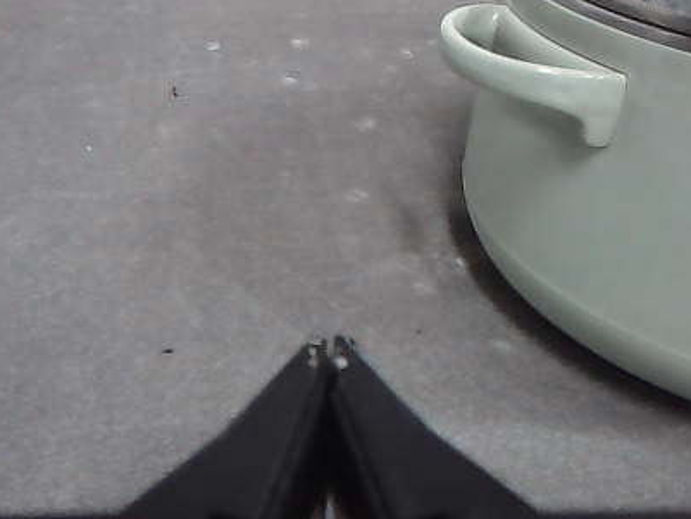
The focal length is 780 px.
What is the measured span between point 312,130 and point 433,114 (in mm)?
77

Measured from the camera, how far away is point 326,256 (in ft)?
1.188

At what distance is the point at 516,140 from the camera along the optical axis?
0.922 feet

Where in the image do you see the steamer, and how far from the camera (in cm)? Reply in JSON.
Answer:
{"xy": [676, 206], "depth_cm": 23.9}

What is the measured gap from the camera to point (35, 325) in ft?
1.040

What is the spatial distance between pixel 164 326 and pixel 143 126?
18.3 centimetres

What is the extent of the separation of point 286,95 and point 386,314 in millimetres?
222

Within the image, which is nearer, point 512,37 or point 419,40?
point 512,37

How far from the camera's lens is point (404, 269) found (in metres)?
0.355

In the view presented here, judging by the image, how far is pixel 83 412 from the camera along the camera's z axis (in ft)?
0.921

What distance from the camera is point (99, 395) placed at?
28.7 centimetres

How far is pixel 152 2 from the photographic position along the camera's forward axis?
64.3cm

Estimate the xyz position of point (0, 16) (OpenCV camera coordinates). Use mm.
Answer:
(-275, -194, 609)

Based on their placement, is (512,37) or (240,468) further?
(512,37)

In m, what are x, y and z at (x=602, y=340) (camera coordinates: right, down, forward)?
(0.092, 0.029, 0.286)

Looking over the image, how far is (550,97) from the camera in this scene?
0.238 metres

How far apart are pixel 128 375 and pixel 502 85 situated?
0.564ft

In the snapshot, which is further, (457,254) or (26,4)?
(26,4)
